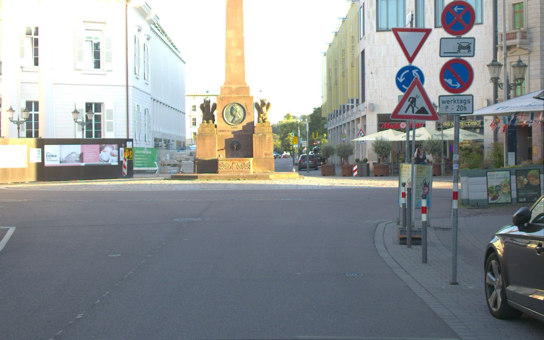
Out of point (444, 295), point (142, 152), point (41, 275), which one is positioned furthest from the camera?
point (142, 152)

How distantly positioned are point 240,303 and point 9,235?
9306 millimetres

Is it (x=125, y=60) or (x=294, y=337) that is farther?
(x=125, y=60)

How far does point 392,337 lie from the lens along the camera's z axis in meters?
8.21

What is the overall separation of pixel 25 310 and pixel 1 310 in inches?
11.5

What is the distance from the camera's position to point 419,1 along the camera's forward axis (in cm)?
7027

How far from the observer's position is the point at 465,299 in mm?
10364

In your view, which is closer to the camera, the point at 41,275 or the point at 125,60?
the point at 41,275

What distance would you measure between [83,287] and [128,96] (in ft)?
201

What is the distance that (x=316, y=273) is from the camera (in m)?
12.6

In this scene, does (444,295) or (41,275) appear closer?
(444,295)

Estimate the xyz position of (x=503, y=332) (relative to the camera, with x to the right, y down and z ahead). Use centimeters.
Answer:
(204, 144, 849)

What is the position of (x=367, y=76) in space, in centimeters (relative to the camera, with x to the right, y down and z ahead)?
(768, -712, 7707)

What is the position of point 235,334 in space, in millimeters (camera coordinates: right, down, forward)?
(-303, 1442, 8377)

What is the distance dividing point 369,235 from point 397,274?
5343mm

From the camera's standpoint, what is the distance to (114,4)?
7096 cm

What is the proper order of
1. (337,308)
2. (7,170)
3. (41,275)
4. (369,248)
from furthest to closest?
(7,170)
(369,248)
(41,275)
(337,308)

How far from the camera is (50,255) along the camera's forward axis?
14.6 metres

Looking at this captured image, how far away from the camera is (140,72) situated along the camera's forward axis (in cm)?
7192

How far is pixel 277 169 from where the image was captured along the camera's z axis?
4487 cm

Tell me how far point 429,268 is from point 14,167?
4562cm

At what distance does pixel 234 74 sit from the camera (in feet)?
150

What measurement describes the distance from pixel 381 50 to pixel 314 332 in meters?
64.3
